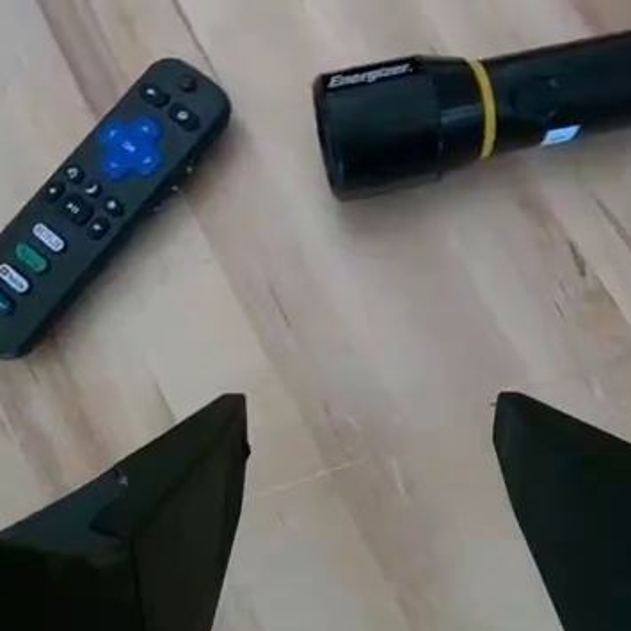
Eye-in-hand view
1. In the camera view, does sliding the remote at [86, 187] away from the flashlight at [594, 89] mean moving it right or left?
1: right 2: left
2
2. Tap the flashlight at [594, 89] on its side nearest the remote at [86, 187]. Does it scoot right or left as the camera sees it?
1: right 2: left
1
3. Reading the image line by line, starting at the top like a page of text, which of the remote at [86, 187] or the flashlight at [594, 89] comes later?
1: the flashlight 2: the remote
2
4. A scanner reads this picture one horizontal line at a time, beginning with the bottom line. Which of the flashlight at [594, 89] or the remote at [86, 187] does it reach first?
1: the flashlight 2: the remote
2
